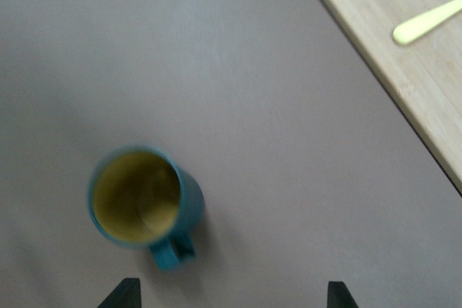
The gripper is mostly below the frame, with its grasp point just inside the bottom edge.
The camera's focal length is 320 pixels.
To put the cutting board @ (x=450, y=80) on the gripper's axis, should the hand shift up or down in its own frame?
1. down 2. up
2
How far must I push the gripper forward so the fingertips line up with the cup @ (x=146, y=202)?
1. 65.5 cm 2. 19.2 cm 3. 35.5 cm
2
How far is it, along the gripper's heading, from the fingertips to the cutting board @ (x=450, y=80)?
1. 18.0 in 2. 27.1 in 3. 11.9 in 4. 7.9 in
4
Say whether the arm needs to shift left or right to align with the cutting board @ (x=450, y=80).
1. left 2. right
2
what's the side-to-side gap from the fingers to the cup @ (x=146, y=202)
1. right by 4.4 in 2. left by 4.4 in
2
